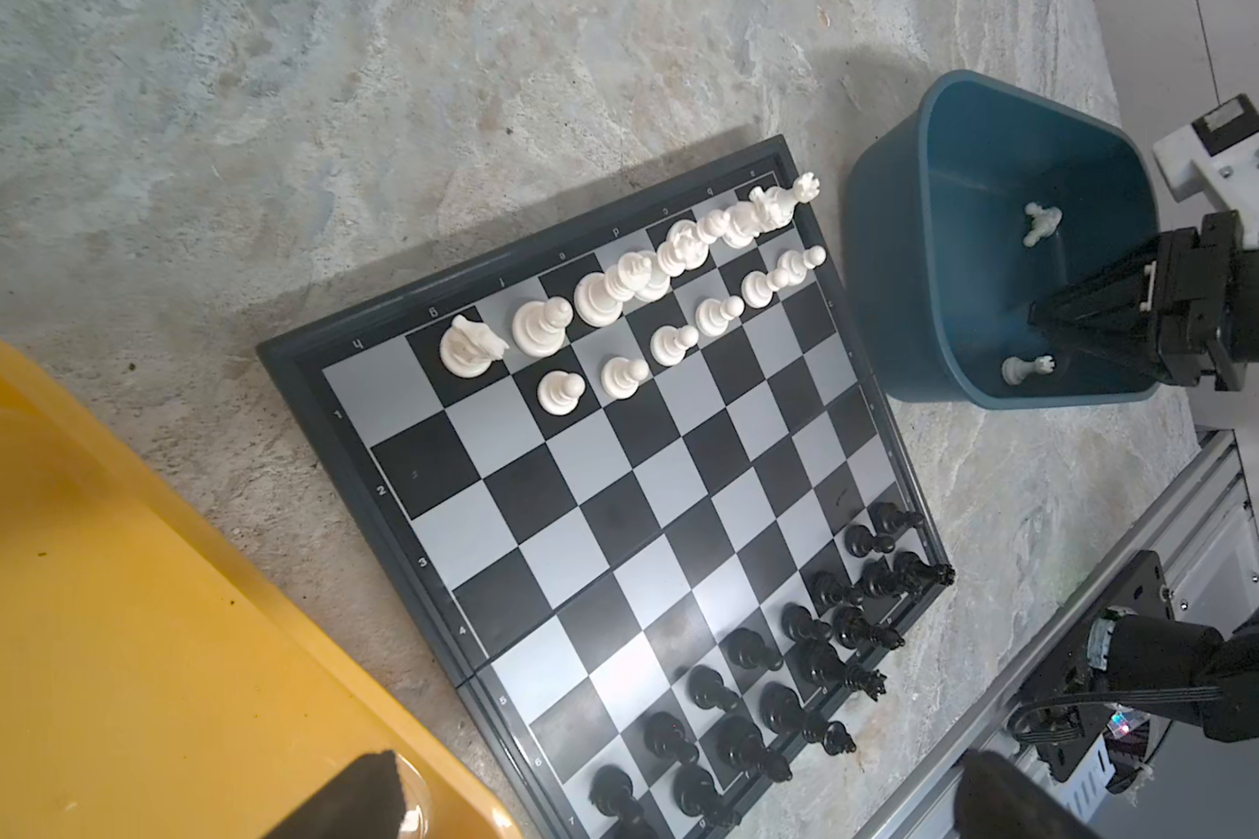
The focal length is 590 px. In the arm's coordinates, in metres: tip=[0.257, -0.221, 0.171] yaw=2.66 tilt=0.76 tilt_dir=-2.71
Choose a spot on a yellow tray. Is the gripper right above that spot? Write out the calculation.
Yellow tray: pixel (107, 705)
Spot straight below the gripper: (476, 634)
Error right in the image ≈ -0.103 m
Error up in the image ≈ -0.012 m
Image right, in the arm's axes = (cos(yaw), sin(yaw)) = (cos(2.66), sin(2.66)) = (-0.886, 0.463)
Image up, in the arm's axes = (-sin(yaw), cos(yaw)) = (-0.463, -0.886)
Move = error right · image right + error up · image up = -0.103 · (-0.886, 0.463) + (-0.012) · (-0.463, -0.886) = (0.097, -0.037) m
Target = tip + move = (0.257, -0.221) + (0.097, -0.037) = (0.354, -0.258) m
Distance to move = √(0.097² + (-0.037)²) = 0.104 m
Lined up (within 0.02 m)? 0.104 ≥ 0.02, so no
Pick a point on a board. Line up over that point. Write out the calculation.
Board: pixel (581, 542)
Spot straight below the gripper: (476, 634)
Error right in the image ≈ 0.040 m
Error up in the image ≈ 0.030 m
Image right, in the arm's axes = (cos(yaw), sin(yaw)) = (cos(2.66), sin(2.66)) = (-0.886, 0.463)
Image up, in the arm's axes = (-sin(yaw), cos(yaw)) = (-0.463, -0.886)
Move = error right · image right + error up · image up = 0.040 · (-0.886, 0.463) + 0.030 · (-0.463, -0.886) = (-0.049, -0.008) m
Target = tip + move = (0.257, -0.221) + (-0.049, -0.008) = (0.208, -0.229) m
Distance to move = √((-0.049)² + (-0.008)²) = 0.050 m
Lined up before moving (within 0.02 m)? 0.050 ≥ 0.02, so no
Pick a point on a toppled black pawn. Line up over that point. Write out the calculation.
Toppled black pawn: pixel (693, 787)
Spot straight below the gripper: (476, 634)
Error right in the image ≈ 0.090 m
Error up in the image ≈ -0.067 m
Image right, in the arm's axes = (cos(yaw), sin(yaw)) = (cos(2.66), sin(2.66)) = (-0.886, 0.463)
Image up, in the arm's axes = (-sin(yaw), cos(yaw)) = (-0.463, -0.886)
Move = error right · image right + error up · image up = 0.090 · (-0.886, 0.463) + (-0.067) · (-0.463, -0.886) = (-0.049, 0.101) m
Target = tip + move = (0.257, -0.221) + (-0.049, 0.101) = (0.208, -0.120) m
Distance to move = √((-0.049)² + 0.101²) = 0.112 m
Lined up before moving (within 0.02 m)? 0.112 ≥ 0.02, so no
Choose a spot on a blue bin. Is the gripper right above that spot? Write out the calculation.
Blue bin: pixel (990, 149)
Spot straight below the gripper: (476, 634)
Error right in the image ≈ 0.319 m
Error up in the image ≈ 0.262 m
Image right, in the arm's axes = (cos(yaw), sin(yaw)) = (cos(2.66), sin(2.66)) = (-0.886, 0.463)
Image up, in the arm's axes = (-sin(yaw), cos(yaw)) = (-0.463, -0.886)
Move = error right · image right + error up · image up = 0.319 · (-0.886, 0.463) + 0.262 · (-0.463, -0.886) = (-0.404, -0.084) m
Target = tip + move = (0.257, -0.221) + (-0.404, -0.084) = (-0.147, -0.305) m
Distance to move = √((-0.404)² + (-0.084)²) = 0.413 m
Lined up (within 0.02 m)? 0.413 ≥ 0.02, so no
